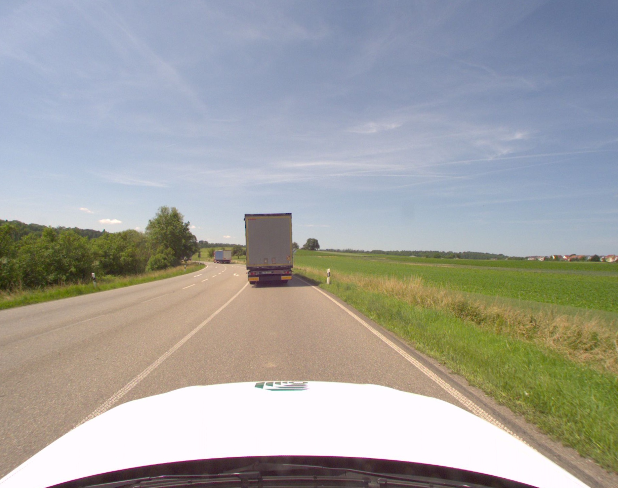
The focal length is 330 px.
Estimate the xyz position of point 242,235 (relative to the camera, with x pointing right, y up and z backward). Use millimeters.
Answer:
(-3578, 431, -16846)

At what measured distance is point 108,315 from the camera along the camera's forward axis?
8.68m

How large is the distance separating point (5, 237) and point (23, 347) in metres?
20.6

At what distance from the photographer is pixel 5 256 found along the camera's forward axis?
20.1m

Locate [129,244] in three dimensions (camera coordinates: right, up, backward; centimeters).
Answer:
(-2352, -2, -4023)

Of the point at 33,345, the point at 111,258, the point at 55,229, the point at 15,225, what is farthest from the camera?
the point at 111,258

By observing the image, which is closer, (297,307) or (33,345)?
(33,345)

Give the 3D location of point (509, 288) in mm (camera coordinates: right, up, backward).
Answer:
(20088, -4532, -35345)

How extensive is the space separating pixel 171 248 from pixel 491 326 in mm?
74485

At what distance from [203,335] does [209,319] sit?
189 centimetres

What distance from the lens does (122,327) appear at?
7046mm

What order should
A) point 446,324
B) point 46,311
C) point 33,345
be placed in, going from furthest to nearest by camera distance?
point 46,311, point 446,324, point 33,345

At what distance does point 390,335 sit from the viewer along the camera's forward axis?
6.67 m

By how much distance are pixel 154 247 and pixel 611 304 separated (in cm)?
6807

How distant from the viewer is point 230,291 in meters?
15.7

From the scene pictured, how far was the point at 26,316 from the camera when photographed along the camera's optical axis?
28.3 feet

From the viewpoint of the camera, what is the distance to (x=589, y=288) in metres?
37.6

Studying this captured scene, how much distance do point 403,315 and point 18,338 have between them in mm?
8258

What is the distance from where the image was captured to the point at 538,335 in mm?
6513

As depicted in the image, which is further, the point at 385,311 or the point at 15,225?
the point at 15,225

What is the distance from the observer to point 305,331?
270 inches

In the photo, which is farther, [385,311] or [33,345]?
[385,311]

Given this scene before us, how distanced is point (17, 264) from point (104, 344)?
75.0 ft
